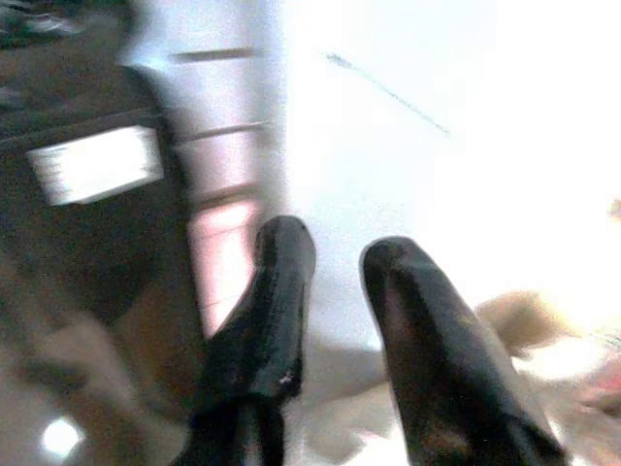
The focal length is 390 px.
### please estimate depth for the spot at (262,234)
approximately 115 millimeters

### What is the depth value of the spot at (294,224)?
approximately 124 millimeters

### Give an estimate of the distance between the spot at (294,224) and the spot at (461,321).
approximately 65 millimeters

### From this vantage point, how far off is the spot at (419,282)?
approximately 74 millimeters

### how far between the spot at (393,277) and the spot at (419,282)
approximately 6 millimeters

### Estimate depth: the spot at (461,321).
approximately 70 millimeters

### I'd like the distance from the camera to the spot at (393,277).
approximately 72 millimeters

